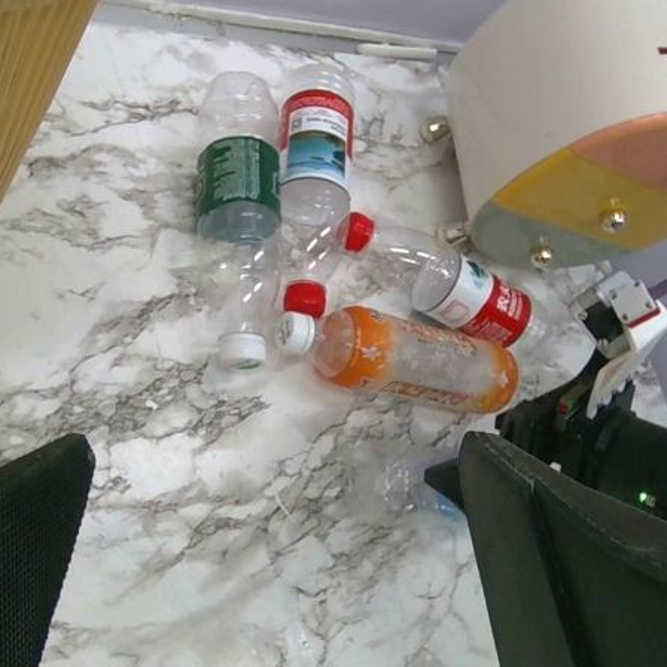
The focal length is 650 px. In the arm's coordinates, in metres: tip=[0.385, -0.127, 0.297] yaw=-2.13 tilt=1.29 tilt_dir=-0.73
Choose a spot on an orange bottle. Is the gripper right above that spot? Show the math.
Orange bottle: at (380, 353)
Spot straight below the gripper: (37, 548)
Gap right in the picture ≈ 0.211 m
Gap up in the picture ≈ 0.146 m
Picture right, in the arm's axes = (cos(yaw), sin(yaw)) = (cos(-2.13), sin(-2.13)) = (-0.531, -0.848)
Picture up, in the arm's axes = (-sin(yaw), cos(yaw)) = (0.848, -0.531)
Move = gap right * picture right + gap up * picture up = 0.211 * (-0.531, -0.848) + 0.146 * (0.848, -0.531) = (0.012, -0.256) m
Goal = tip + move = (0.385, -0.127) + (0.012, -0.256) = (0.397, -0.383) m
Length of the move = sqrt(0.012^2 + (-0.256)^2) = 0.256 m
Lined up (within 0.02 m)? 0.256 >= 0.02, so no
